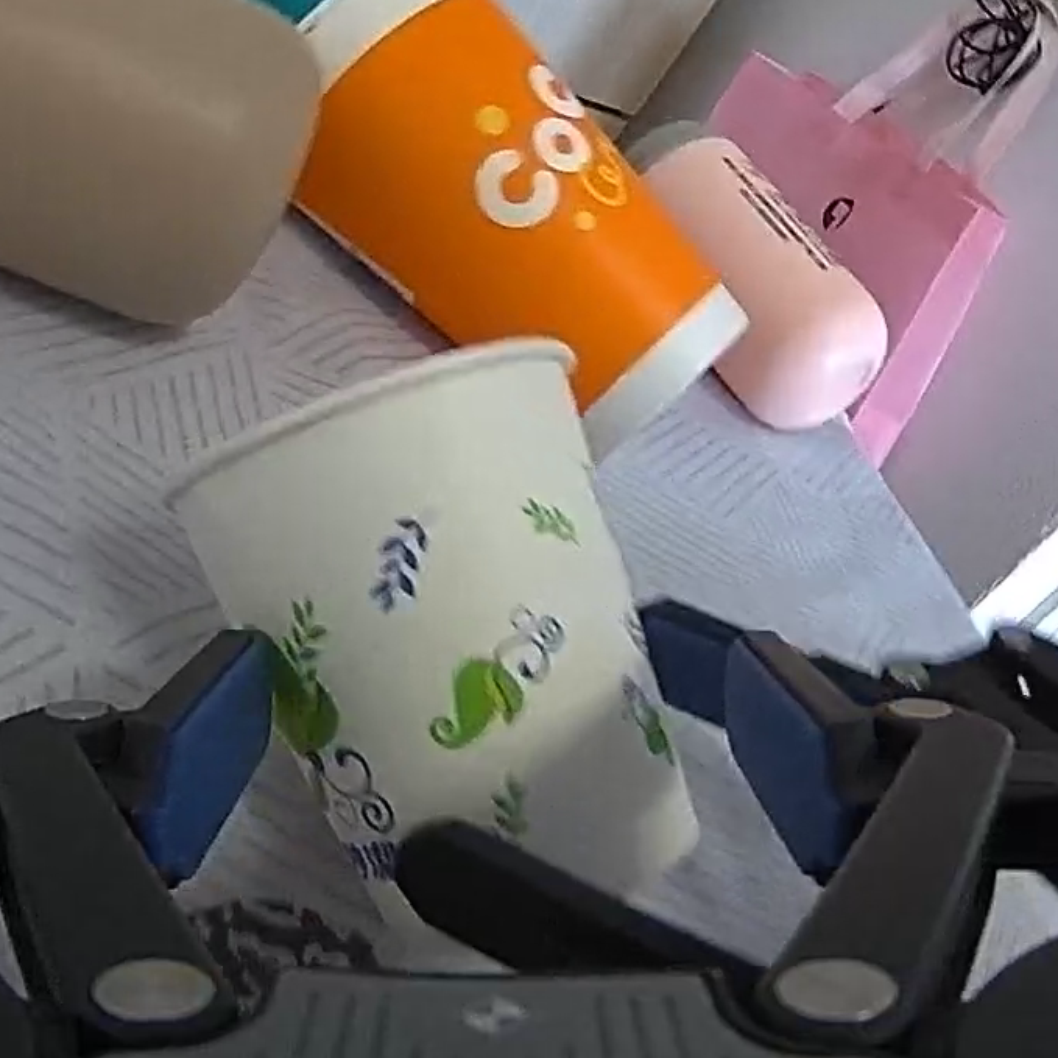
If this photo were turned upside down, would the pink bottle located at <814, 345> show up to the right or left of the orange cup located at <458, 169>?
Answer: left
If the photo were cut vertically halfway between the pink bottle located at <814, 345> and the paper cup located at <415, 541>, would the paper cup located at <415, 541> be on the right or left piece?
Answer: left
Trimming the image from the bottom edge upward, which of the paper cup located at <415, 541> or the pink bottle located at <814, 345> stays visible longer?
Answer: the pink bottle
